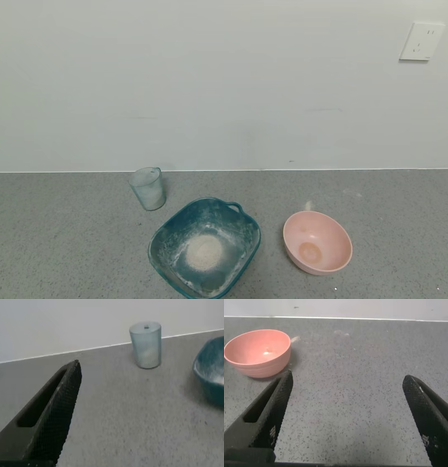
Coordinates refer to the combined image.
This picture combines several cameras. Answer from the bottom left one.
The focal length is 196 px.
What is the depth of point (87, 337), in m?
0.685
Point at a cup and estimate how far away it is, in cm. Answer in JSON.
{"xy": [146, 344], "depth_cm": 49.4}
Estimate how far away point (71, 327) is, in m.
0.664
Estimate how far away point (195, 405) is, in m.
0.404
